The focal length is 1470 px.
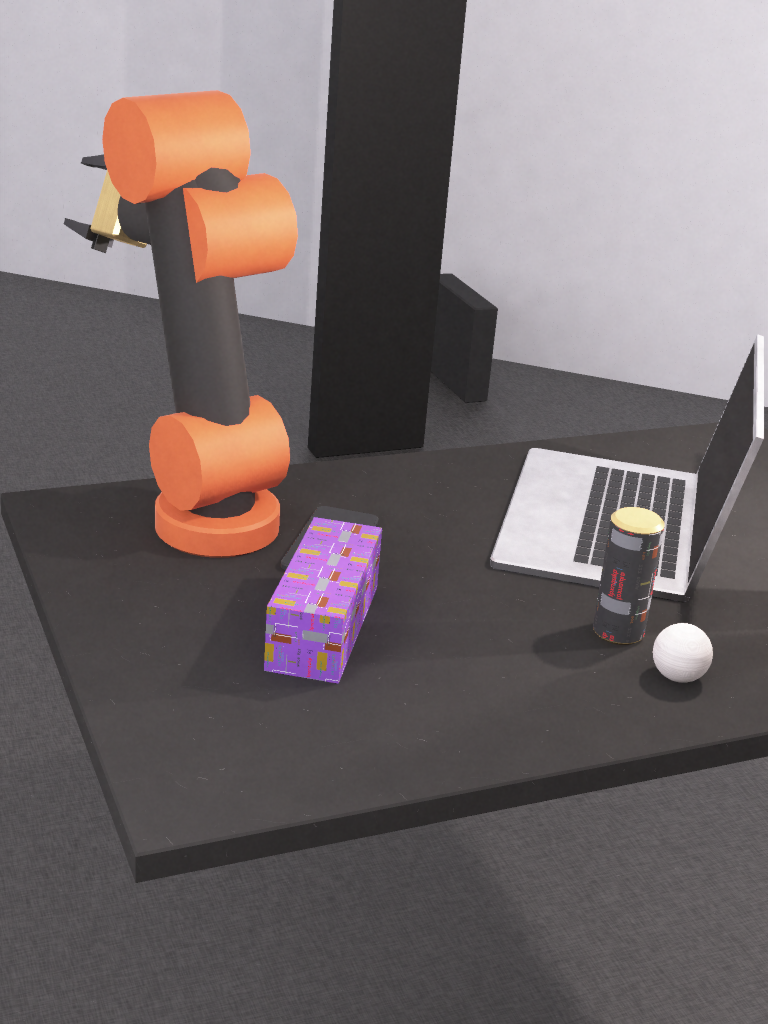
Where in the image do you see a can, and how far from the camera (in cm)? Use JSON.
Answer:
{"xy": [628, 575], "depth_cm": 145.2}

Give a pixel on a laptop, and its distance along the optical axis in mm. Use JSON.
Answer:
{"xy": [591, 488], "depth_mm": 1789}

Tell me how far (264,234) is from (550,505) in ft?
1.56

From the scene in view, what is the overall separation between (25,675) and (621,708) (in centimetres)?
150.3

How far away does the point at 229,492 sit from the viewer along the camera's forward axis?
62.02 inches

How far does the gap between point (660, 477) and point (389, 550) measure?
15.78 inches

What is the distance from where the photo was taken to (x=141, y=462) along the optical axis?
11.264ft

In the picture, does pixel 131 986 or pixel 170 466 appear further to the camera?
pixel 131 986

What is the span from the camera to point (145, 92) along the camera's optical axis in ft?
13.78

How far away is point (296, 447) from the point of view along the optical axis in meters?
3.58

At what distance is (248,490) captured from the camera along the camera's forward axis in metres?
1.60

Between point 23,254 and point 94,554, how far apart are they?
317.7 centimetres

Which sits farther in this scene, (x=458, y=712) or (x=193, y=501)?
(x=193, y=501)

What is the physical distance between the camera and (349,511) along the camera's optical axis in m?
1.69

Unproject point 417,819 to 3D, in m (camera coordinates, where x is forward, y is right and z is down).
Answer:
(1.251, 0.028, 0.261)

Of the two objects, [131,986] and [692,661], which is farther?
[131,986]

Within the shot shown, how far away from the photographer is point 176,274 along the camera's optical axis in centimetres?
152.2

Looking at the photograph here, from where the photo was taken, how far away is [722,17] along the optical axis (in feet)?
12.05

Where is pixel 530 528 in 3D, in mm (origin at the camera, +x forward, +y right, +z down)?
(1683, 167, 19)
